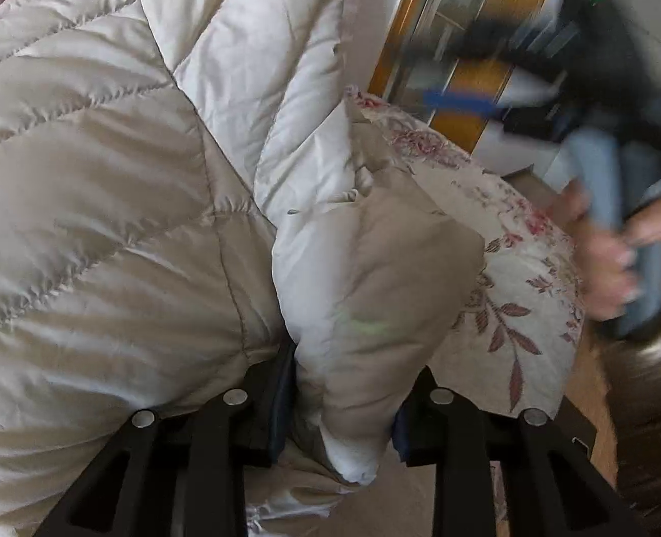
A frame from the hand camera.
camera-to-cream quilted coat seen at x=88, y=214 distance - 0.08 meters.
